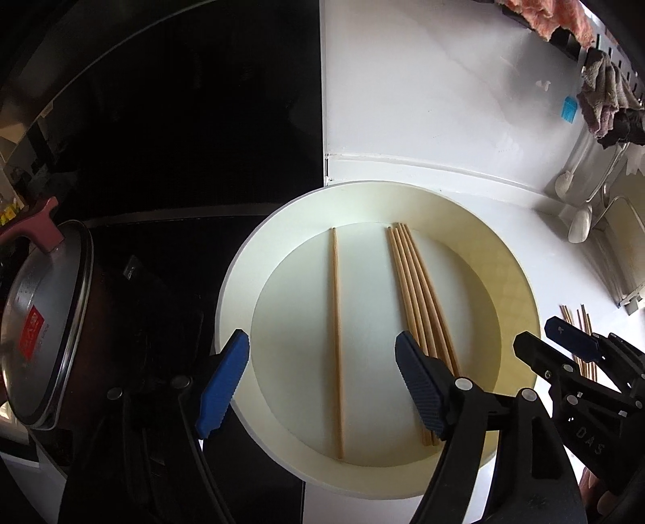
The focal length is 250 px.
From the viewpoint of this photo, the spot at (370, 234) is 279 mm away.
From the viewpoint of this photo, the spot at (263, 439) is 127 mm away.
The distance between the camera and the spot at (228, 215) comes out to 337 mm.
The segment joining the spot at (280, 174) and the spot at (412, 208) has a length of 163 mm.
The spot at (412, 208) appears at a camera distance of 263 mm.
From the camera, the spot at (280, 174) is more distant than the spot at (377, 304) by 54 mm.
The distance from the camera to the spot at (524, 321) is 178 mm.
